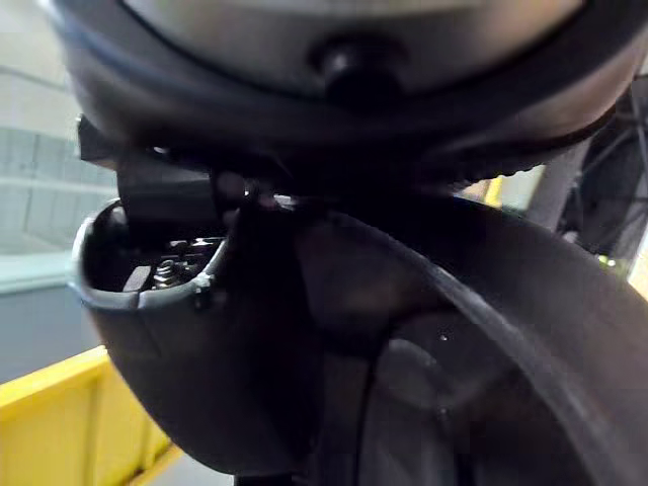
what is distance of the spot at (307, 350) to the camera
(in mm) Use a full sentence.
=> Along the camera's viewing axis, the spot at (307, 350) is 77 mm out.
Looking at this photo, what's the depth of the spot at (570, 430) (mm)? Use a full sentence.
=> The camera is separated from the spot at (570, 430) by 48 mm.
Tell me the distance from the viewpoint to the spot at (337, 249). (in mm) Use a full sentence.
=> The camera is separated from the spot at (337, 249) by 84 mm.
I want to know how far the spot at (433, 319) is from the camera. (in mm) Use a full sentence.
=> From the lens, the spot at (433, 319) is about 79 mm away.
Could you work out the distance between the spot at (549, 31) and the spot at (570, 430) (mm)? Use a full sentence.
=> The distance from the spot at (549, 31) to the spot at (570, 430) is 64 mm.
